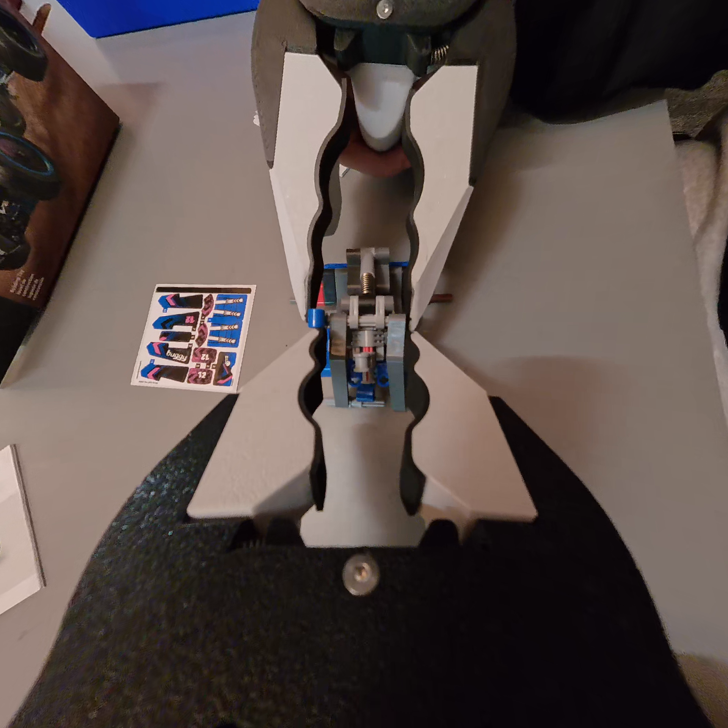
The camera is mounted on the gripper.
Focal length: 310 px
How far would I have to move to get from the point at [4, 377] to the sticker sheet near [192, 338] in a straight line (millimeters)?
165 millimeters.
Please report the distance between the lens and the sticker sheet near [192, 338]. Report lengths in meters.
0.222 meters.
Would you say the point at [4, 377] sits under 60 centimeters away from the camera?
Yes.
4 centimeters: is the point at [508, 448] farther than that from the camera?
Yes.
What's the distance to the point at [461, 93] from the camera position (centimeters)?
11.6 centimeters.
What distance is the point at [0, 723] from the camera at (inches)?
7.2 inches.
